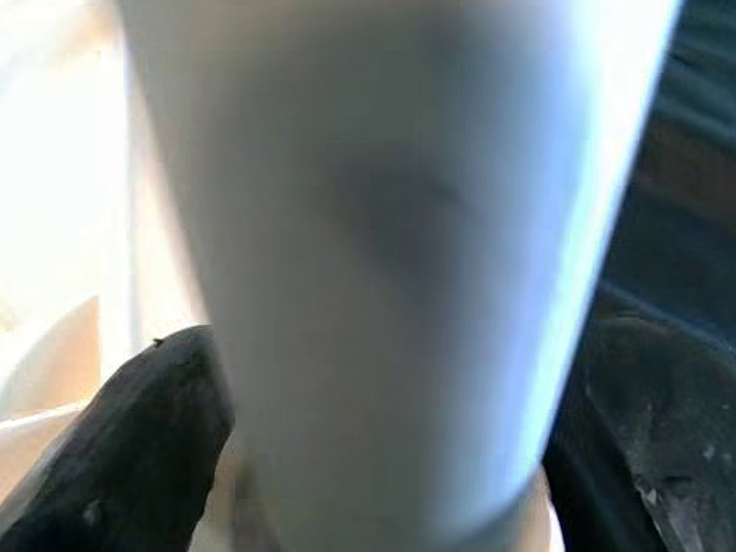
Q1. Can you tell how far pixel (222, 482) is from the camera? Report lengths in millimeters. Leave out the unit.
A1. 86

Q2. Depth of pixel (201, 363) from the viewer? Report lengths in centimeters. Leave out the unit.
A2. 8.3

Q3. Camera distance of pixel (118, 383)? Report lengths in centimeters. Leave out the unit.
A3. 7.5

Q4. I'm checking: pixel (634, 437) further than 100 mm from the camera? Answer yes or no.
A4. no

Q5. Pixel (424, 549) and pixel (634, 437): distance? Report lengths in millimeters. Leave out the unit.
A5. 33

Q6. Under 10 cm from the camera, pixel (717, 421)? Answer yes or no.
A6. yes

